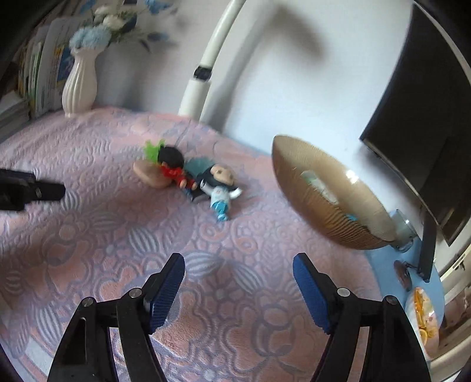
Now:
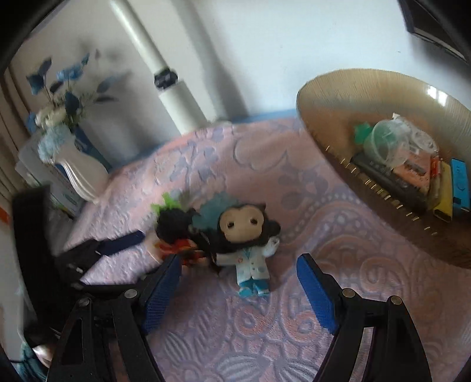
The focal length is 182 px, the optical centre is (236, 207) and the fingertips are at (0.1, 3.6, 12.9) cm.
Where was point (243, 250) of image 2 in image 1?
[221, 188]
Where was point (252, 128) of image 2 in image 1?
[228, 141]
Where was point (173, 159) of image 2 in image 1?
[167, 125]
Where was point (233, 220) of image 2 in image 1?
[221, 170]
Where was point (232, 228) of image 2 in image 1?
[219, 174]
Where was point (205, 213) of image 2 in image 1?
[198, 162]
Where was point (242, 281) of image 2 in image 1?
[218, 201]
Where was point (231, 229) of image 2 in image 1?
[218, 174]
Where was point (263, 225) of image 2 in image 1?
[234, 182]
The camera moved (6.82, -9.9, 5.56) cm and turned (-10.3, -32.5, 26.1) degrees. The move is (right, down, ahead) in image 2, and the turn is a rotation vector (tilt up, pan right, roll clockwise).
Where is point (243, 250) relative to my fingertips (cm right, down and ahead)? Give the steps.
Same point in image 1: (221, 188)
Lens distortion: small
Corrected for the turn = (221, 188) rotated by (10.3, 32.5, -26.1) degrees = (312, 134)
Parallax in y = 134 − 250 = -116 px
Pixels from centre = 134 − 207 = -73 px
Depth = (focal length × move down − pixels from centre × move ahead) / parallax = (182 × (-9.9) − (-73) × 5.56) / (-116) = (-1801.8 − (-405.88)) / (-116) = -1395.92 / (-116) = 12.0 cm
Right of the camera = (x − centre x) × depth / focal length = (243 − 236) × 12.0 / 182 = 0.5 cm
Down from the camera = (y − centre y) × depth / focal length = (250 − 207) × 12.0 / 182 = 2.8 cm
Offset = (right, down, depth) − fingertips = (0.5, 2.8, 12.0) − (0.1, 3.6, 12.9) = (0.4, -0.8, -0.9) cm
Between the fingers? yes
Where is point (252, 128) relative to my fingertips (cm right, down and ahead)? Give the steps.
Same point in image 1: (228, 141)
Lens distortion: small
Corrected for the turn = (228, 141) rotated by (10.3, 32.5, -26.1) degrees = (296, 79)
Parallax in y = 79 − 128 = -49 px
Pixels from centre = 79 − 207 = -128 px
Depth = (focal length × move down − pixels from centre × move ahead) / parallax = (182 × (-9.9) − (-128) × 5.56) / (-49) = (-1801.8 − (-711.68)) / (-49) = -1090.12 / (-49) = 22.2 cm
Right of the camera ≈ 2.0 cm
Down from the camera ≈ -10.3 cm
Offset = (right, down, depth) − fingertips = (2.0, -10.3, 22.2) − (0.1, 3.6, 12.9) = (1.9, -13.9, 9.3) cm
Between the fingers? no
